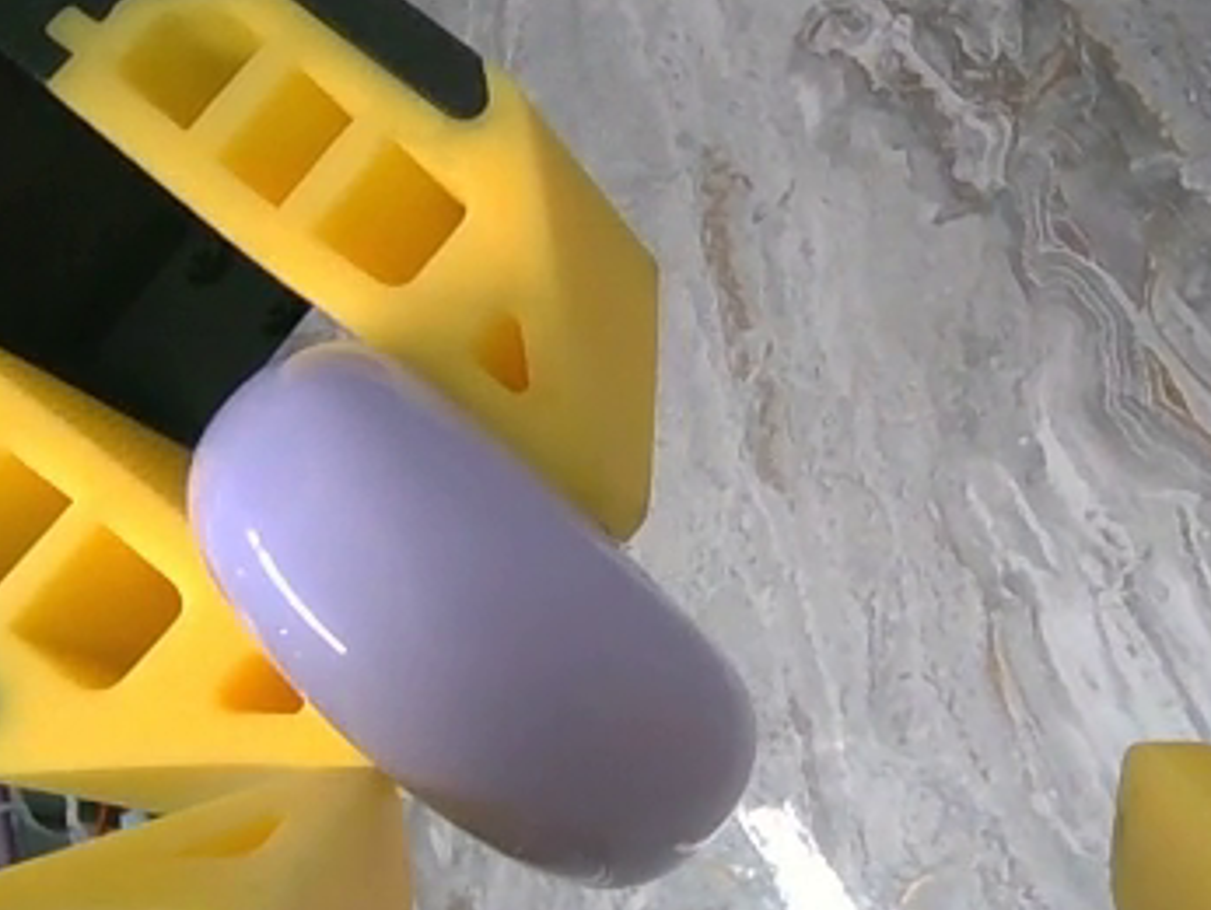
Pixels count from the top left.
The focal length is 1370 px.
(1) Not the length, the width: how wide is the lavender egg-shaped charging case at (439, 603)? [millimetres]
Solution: 21 mm
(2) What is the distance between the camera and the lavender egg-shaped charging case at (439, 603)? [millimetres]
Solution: 90 mm
